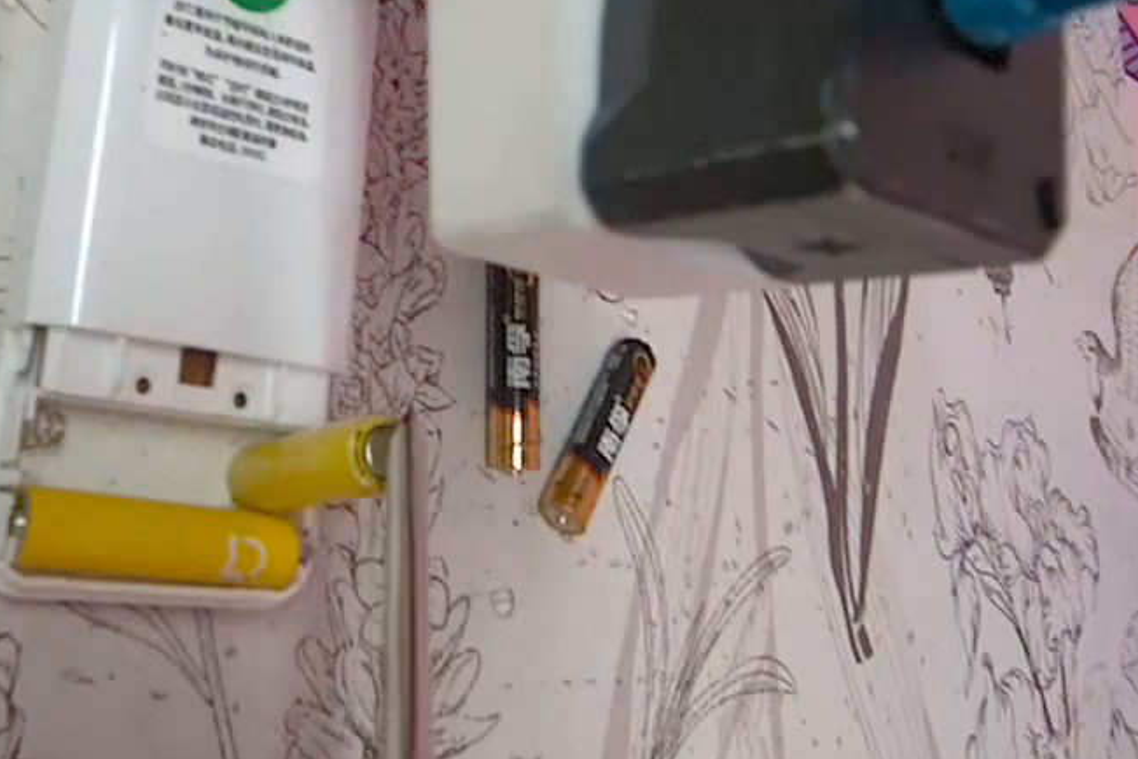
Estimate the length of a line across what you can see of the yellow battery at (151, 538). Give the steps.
Actual span ≈ 4.3 cm
Edges: (9, 529), (300, 548)
Span in the image = √((300 − 9)² + (548 − 529)²) = 292 px
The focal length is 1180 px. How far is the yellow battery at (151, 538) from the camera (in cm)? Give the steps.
Distance from the camera = focal length × actual span / span in the image = 1180 × 4.3 / 292 = 17.4 cm
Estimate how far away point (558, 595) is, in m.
0.247
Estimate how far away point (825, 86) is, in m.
0.079
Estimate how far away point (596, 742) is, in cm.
24.9
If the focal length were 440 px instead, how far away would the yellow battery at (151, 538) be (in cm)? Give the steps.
Distance from the camera = focal length × actual span / span in the image = 440 × 4.3 / 292 = 6.5 cm
